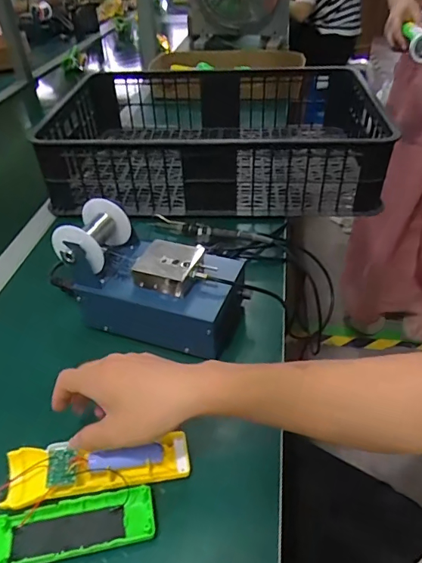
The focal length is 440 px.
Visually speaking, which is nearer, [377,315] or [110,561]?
[110,561]

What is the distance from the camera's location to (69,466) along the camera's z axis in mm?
387

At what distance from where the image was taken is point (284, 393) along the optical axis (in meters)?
0.348

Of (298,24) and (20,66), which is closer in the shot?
(20,66)

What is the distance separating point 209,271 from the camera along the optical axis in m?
0.506

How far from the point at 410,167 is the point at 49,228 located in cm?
98.7

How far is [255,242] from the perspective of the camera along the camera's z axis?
66.0cm

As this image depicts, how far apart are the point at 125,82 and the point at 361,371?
85.0cm

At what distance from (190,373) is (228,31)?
157.8cm

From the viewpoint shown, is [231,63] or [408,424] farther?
[231,63]

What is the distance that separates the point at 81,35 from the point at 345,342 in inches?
74.17

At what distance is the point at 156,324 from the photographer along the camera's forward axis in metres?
0.504

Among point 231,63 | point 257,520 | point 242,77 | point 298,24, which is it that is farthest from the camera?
point 298,24

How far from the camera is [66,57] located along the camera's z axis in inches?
58.06

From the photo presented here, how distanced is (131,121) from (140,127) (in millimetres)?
24

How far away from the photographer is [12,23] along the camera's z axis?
4.191 feet

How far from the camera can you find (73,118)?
87.7 centimetres

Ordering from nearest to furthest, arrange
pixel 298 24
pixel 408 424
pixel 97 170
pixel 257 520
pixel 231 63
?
1. pixel 408 424
2. pixel 257 520
3. pixel 97 170
4. pixel 231 63
5. pixel 298 24

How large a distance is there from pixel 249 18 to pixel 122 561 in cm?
194.0

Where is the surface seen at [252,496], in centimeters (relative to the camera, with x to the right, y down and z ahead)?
(3.8, 19.6, 40.1)

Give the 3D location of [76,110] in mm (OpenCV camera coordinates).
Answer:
(-276, -350, 897)

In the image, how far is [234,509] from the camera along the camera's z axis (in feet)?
1.279

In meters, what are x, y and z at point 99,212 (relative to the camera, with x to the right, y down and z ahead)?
(-0.135, -0.084, 0.531)
